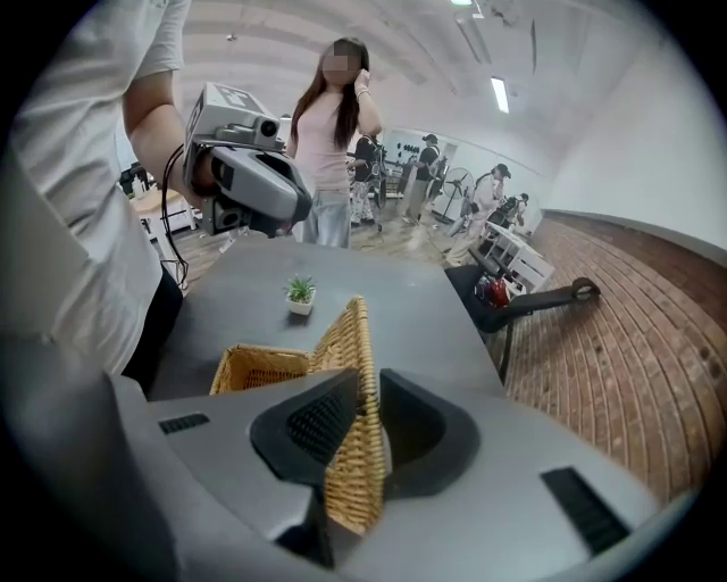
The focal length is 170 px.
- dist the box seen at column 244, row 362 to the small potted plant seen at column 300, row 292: 169mm
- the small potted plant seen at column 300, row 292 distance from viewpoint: 343mm
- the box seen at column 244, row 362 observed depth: 221mm
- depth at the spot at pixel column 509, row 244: 3036mm
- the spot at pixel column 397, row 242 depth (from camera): 2598mm
